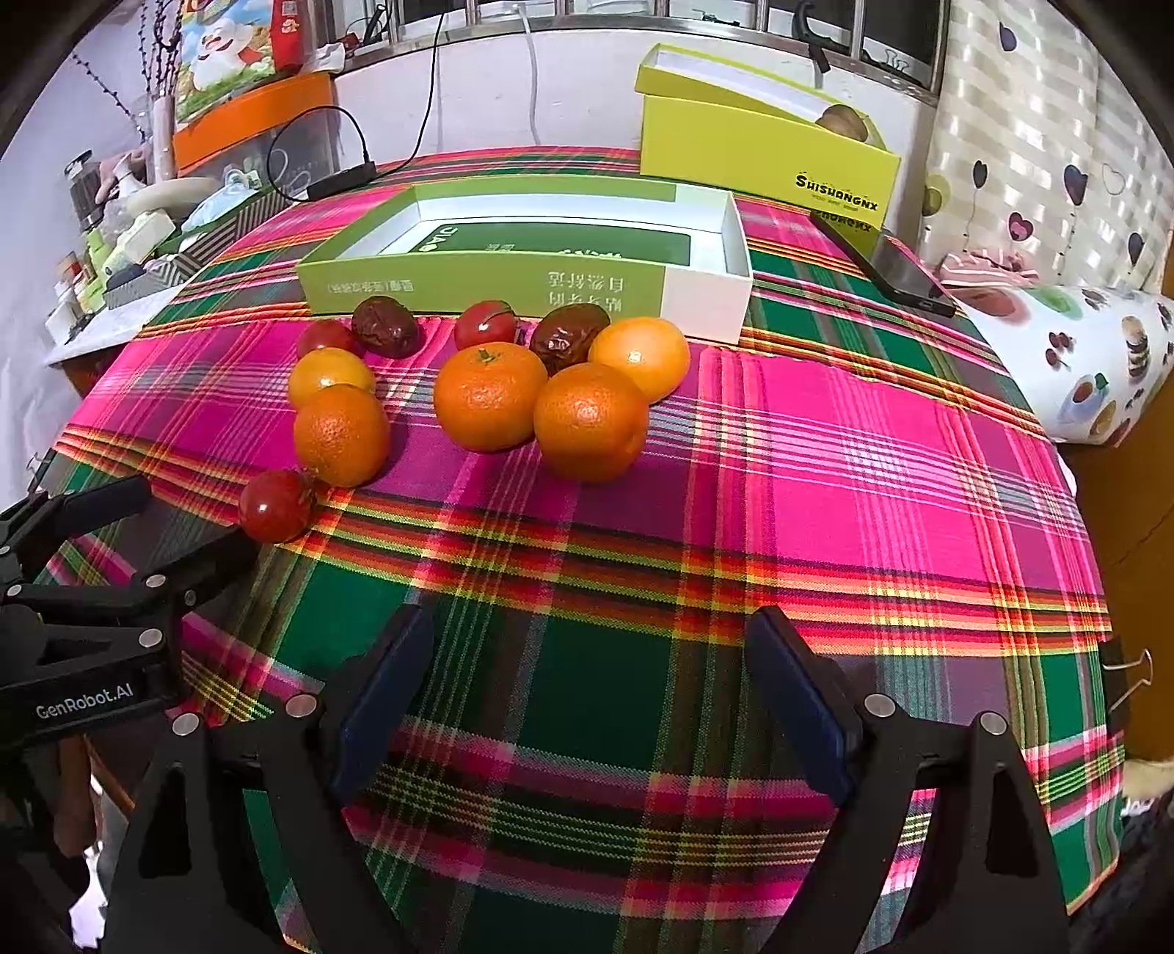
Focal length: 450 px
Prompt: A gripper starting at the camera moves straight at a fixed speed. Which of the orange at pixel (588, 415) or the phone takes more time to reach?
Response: the phone

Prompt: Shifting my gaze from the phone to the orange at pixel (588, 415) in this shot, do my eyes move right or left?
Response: left

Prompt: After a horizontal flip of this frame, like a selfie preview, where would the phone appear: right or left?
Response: left

